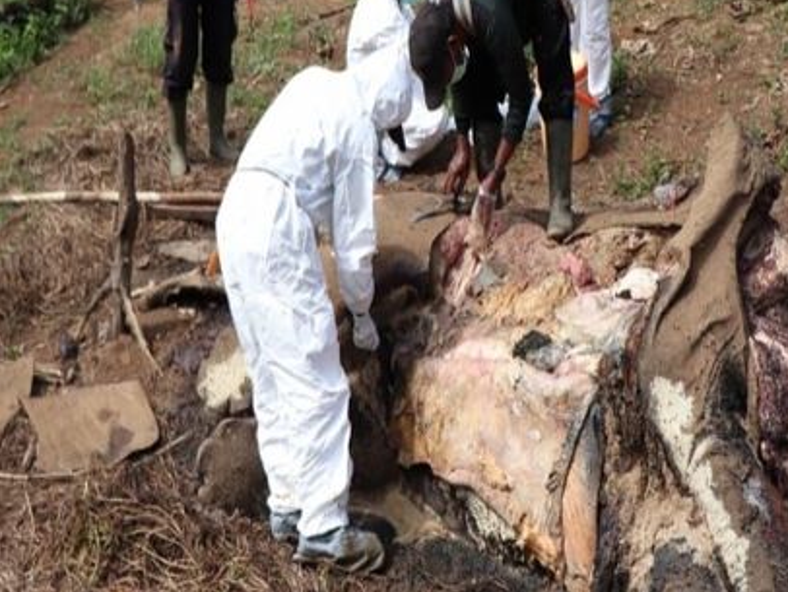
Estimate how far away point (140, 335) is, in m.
5.438
